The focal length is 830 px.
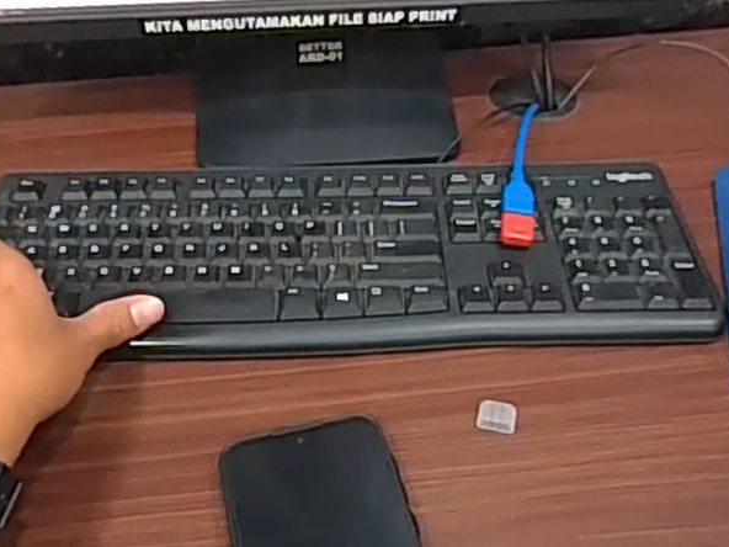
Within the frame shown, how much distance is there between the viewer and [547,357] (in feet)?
1.454

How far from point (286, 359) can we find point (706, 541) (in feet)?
0.731

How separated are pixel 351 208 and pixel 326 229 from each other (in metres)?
0.024

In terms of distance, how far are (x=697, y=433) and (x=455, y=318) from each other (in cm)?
13.5

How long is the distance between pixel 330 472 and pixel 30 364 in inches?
5.62

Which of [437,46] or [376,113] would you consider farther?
[437,46]

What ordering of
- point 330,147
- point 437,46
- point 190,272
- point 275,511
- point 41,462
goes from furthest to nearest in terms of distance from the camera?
point 437,46, point 330,147, point 190,272, point 41,462, point 275,511

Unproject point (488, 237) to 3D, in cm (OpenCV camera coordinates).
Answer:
(7.4, -2.2, 50.0)

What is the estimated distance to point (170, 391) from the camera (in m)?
0.438

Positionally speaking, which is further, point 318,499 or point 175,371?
point 175,371

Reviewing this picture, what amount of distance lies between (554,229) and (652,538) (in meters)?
0.191

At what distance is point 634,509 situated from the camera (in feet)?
1.297

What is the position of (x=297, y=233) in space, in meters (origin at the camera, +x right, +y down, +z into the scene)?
(-0.041, -0.024, 0.501)

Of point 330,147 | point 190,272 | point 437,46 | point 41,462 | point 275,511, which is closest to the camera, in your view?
point 275,511

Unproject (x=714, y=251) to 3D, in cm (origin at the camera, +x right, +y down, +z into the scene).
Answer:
(21.4, -1.3, 51.5)

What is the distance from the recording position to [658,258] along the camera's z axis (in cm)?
48.5

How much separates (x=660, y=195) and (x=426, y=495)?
0.255 meters

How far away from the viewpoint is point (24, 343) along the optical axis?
1.171 ft

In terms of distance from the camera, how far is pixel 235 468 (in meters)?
0.387

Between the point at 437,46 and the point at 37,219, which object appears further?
the point at 437,46

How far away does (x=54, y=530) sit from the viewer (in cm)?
37.9

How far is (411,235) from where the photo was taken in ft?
1.644

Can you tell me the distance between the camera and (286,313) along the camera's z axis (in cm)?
45.9
